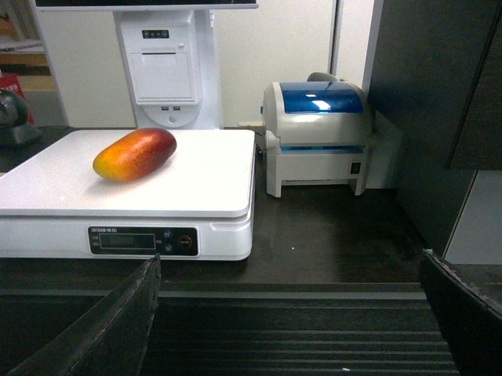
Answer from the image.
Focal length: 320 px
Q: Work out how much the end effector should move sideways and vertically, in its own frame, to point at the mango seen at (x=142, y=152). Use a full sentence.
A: In the gripper's frame, pointing the fingers straight at the mango seen at (x=142, y=152) calls for a shift of 16.1 centimetres left and 8.7 centimetres down.
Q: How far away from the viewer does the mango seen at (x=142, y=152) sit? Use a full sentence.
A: The photo places the mango seen at (x=142, y=152) at a depth of 40.8 centimetres.
